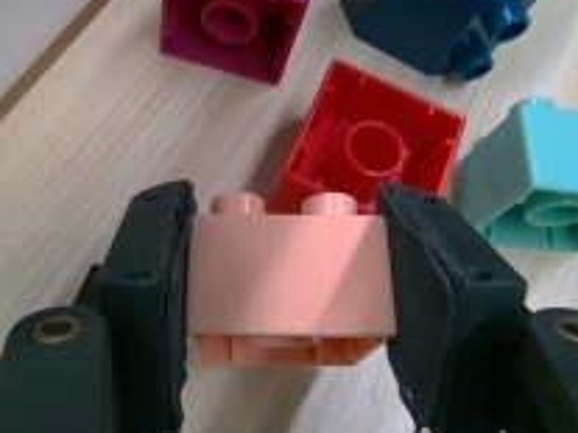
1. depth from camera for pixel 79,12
Close to 15.1 centimeters.
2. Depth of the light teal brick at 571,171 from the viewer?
Somewhere near 12.4 centimeters.
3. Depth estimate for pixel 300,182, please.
10.0 centimeters from the camera.
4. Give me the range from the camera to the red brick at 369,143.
Looks like 13.2 centimeters.
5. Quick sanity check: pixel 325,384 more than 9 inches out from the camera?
no
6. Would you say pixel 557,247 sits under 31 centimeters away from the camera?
yes
